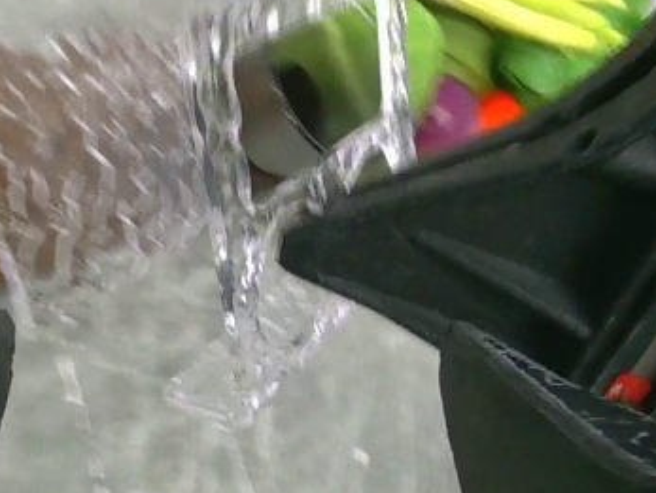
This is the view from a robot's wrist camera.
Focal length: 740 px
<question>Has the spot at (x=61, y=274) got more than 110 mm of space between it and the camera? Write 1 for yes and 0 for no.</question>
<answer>1</answer>
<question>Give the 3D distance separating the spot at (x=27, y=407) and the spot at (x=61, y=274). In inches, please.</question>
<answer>Just about 5.6 in.</answer>
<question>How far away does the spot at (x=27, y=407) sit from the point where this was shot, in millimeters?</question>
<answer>I'd say 316 mm.</answer>
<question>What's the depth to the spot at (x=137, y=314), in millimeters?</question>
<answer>Around 366 mm.</answer>
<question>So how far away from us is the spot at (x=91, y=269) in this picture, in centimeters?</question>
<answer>The camera is 20.8 cm from the spot at (x=91, y=269).</answer>
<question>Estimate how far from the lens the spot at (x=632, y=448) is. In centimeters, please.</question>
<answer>It's 8.7 cm away.</answer>
